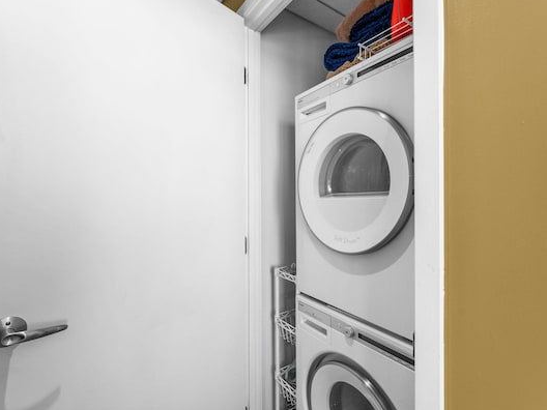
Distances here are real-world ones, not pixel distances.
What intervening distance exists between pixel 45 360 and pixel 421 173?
3.55ft

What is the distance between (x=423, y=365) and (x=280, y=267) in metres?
0.99

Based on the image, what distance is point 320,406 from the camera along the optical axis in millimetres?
1029

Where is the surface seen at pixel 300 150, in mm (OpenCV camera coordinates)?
(120, -230, 1138)

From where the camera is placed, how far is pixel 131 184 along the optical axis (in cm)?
92

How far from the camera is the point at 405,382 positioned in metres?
0.73

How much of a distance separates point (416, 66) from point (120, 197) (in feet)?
2.98

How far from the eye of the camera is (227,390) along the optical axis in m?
1.18

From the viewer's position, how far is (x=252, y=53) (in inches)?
51.4

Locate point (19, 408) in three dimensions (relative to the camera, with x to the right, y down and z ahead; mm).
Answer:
(-674, 542, 724)

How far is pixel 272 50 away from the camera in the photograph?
1471mm

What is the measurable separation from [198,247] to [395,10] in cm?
108

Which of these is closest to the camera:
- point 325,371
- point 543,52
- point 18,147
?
point 543,52

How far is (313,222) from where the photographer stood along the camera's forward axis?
103 centimetres

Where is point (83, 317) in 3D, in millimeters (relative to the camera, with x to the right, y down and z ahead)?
(-574, 342, 825)

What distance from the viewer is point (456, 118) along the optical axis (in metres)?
0.47

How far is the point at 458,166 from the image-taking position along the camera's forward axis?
47 cm

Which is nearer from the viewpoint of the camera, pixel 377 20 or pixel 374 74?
pixel 374 74

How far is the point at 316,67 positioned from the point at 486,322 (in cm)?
163

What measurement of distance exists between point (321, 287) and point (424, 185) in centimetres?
65

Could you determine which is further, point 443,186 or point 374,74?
point 374,74

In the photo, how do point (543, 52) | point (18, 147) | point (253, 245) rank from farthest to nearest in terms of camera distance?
1. point (253, 245)
2. point (18, 147)
3. point (543, 52)

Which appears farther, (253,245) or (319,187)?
(253,245)
